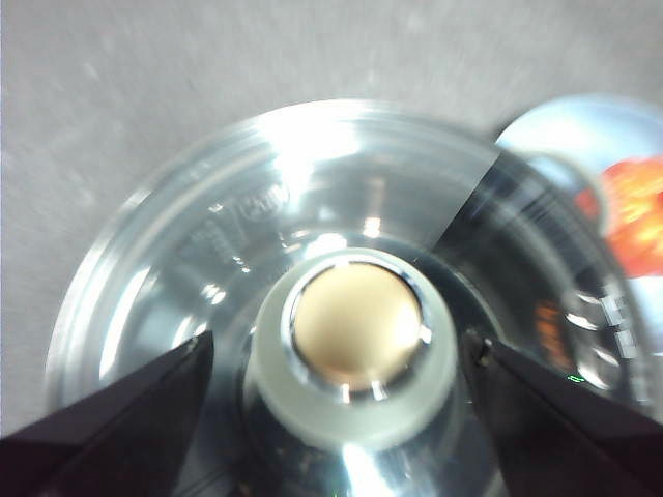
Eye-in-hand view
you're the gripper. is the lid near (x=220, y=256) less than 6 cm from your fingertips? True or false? False
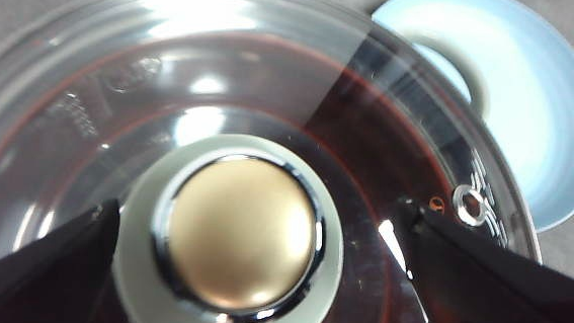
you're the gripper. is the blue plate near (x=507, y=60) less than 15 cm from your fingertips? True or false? False
